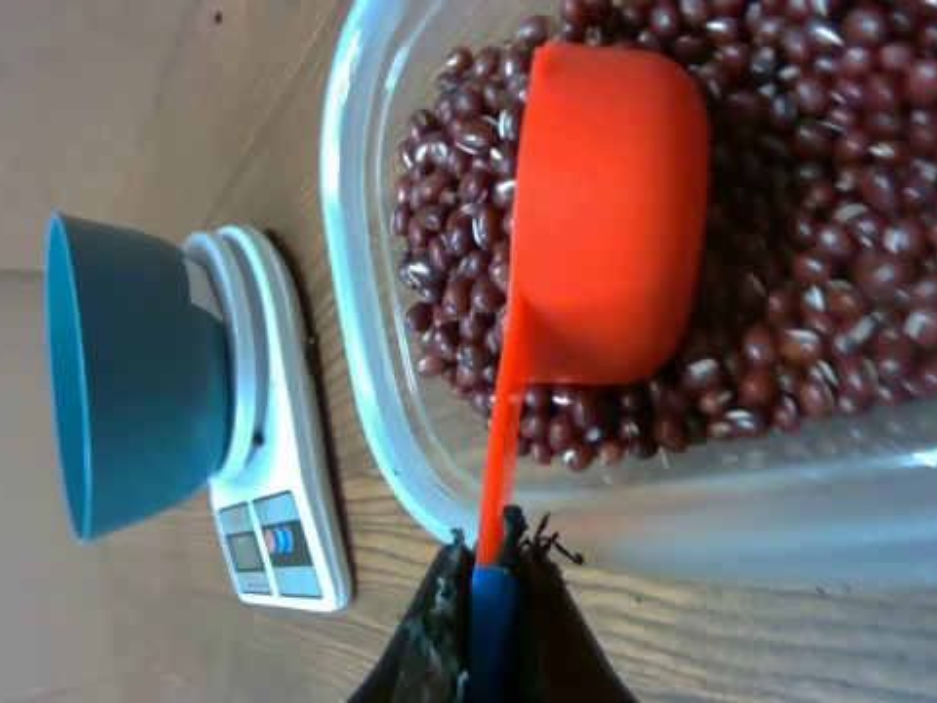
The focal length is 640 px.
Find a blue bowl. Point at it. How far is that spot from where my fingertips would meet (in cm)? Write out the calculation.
Where the fingertips would meet: at (513, 581), depth ≈ 9.5 cm
Blue bowl: at (135, 325), depth ≈ 27.8 cm
Ahead = object depth - fingertip depth = 27.8 - 9.5 = 18.3 cm
Right of the fingertips ≈ -16.7 cm
Down from the fingertips ≈ -4.5 cm
Distance = √(ahead² + right² + down²) = √(18.3² + (-16.7)² + (-4.5)²) = 25.2 cm
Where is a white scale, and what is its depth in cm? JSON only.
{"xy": [274, 508], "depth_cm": 33.6}
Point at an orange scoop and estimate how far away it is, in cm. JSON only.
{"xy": [611, 184], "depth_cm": 9.4}
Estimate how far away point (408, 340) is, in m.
0.142
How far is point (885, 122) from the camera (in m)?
0.104
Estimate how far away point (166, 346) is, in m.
0.288
